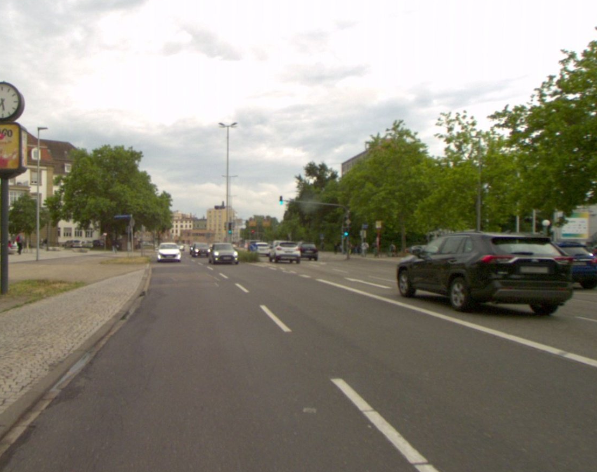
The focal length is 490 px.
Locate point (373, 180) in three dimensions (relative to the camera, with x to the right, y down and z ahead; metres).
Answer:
(6.62, -5.39, 51.42)

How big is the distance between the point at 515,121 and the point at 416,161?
2226 centimetres

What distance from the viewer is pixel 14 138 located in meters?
10.8

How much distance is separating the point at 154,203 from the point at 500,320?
64.7 m

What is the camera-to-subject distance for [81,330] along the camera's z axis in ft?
27.5

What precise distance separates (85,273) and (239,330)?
46.5ft

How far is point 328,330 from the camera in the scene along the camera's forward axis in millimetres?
9244

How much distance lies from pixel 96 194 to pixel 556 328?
64954 millimetres

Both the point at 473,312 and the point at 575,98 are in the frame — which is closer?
the point at 473,312

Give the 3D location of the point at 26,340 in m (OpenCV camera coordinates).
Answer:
(-4.50, 1.73, 7.29)

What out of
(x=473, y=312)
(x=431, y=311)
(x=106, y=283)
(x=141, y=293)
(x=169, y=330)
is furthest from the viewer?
(x=106, y=283)

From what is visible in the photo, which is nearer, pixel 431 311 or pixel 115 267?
pixel 431 311

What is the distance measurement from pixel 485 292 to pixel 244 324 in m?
4.47

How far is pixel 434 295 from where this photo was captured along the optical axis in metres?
12.0

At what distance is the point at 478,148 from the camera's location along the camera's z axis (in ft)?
132

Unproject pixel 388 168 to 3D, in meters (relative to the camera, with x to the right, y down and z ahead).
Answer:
(7.82, -6.36, 50.42)

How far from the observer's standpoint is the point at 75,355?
6.74 metres

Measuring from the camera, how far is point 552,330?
414 inches

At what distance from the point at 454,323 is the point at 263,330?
398 centimetres

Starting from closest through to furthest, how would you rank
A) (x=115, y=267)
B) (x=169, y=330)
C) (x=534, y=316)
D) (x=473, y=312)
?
(x=169, y=330)
(x=534, y=316)
(x=473, y=312)
(x=115, y=267)

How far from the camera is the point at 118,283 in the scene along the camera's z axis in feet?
57.5

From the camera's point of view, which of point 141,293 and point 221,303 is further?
point 141,293

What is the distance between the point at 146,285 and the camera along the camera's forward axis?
57.6ft
